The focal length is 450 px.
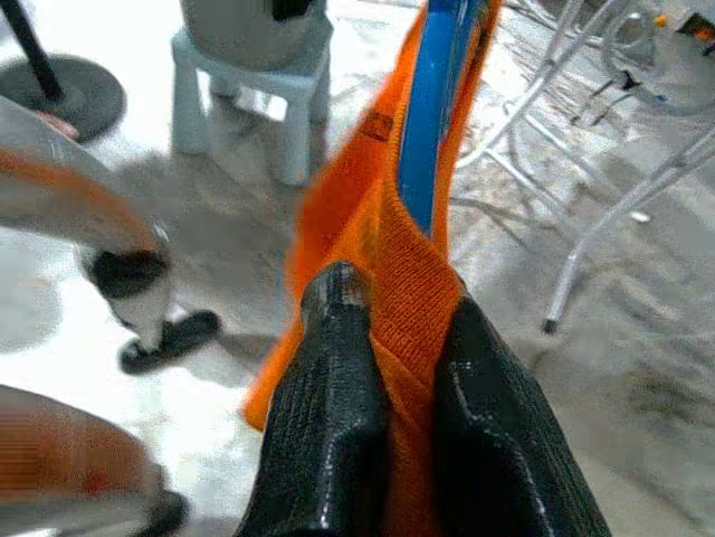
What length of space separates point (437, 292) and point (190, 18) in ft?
3.327

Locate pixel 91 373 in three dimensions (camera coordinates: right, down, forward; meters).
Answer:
(-0.488, 0.202, 0.827)

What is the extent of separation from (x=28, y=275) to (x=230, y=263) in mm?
387

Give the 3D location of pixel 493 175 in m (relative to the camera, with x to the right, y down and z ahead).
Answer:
(0.394, -0.254, 1.302)

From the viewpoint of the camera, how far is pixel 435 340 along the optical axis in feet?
0.210

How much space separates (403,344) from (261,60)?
3.173ft

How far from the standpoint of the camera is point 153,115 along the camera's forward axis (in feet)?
3.738

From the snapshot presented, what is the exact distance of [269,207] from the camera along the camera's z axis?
107.9cm

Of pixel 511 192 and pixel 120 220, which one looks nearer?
pixel 120 220

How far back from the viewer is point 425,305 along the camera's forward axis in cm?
6.6

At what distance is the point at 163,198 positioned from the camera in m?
1.029

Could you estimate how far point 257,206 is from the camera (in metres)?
1.073

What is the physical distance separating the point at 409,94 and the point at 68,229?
0.476m

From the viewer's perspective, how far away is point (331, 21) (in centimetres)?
103.2

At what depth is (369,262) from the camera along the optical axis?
74mm

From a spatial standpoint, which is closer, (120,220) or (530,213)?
(120,220)

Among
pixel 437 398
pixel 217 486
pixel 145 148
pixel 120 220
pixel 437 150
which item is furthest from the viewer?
pixel 145 148
